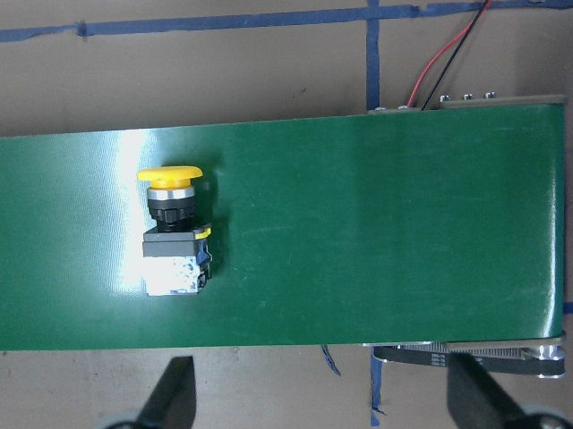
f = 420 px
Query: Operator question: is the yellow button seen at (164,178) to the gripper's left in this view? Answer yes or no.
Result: yes
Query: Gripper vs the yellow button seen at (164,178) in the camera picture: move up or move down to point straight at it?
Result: up
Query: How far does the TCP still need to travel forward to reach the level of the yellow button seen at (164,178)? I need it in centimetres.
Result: 10.3
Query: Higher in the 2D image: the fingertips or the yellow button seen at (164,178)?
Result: the yellow button seen at (164,178)
